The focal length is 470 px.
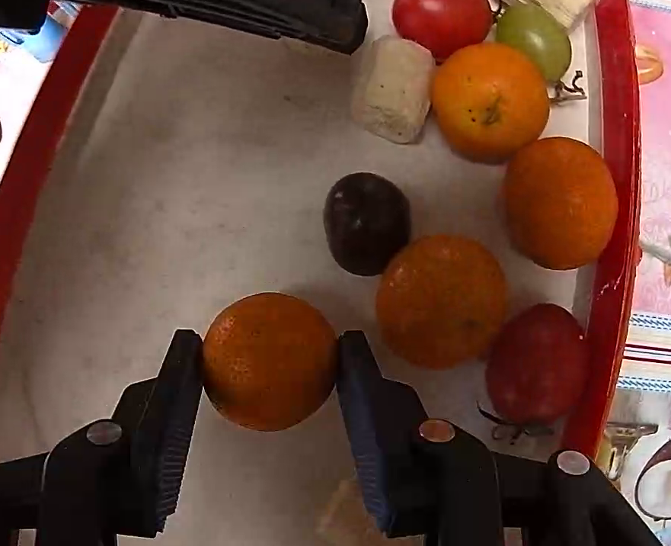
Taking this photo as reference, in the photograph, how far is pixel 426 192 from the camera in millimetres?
145

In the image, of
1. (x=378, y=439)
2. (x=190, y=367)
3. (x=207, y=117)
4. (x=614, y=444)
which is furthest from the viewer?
(x=207, y=117)

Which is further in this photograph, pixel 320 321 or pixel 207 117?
pixel 207 117

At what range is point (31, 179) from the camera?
0.496 feet

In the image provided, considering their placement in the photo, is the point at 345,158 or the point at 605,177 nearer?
the point at 605,177

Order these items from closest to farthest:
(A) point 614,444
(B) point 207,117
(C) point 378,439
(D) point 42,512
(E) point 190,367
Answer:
1. (D) point 42,512
2. (C) point 378,439
3. (E) point 190,367
4. (A) point 614,444
5. (B) point 207,117

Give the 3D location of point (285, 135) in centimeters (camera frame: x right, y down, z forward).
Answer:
(-1.7, -4.7, 15.6)

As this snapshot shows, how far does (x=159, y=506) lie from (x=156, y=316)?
93 millimetres

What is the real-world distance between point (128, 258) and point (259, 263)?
0.051m

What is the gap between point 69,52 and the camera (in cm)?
15.0

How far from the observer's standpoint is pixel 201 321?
15.0 centimetres

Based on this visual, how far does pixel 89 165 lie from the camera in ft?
0.554

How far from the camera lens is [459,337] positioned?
0.112m

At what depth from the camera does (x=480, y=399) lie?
13.2cm

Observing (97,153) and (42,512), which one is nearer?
(42,512)

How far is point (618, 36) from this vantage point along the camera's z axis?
12.3 centimetres

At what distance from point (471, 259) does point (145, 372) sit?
11.2 centimetres

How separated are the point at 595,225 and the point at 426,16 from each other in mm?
79

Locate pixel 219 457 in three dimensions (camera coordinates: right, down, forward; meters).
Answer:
(-0.036, 0.061, 0.141)

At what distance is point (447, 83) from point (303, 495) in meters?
0.129

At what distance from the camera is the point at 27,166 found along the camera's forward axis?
148 mm

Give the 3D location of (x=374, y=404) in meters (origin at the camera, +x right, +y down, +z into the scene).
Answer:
(0.008, 0.027, 0.094)

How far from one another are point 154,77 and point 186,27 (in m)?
0.027
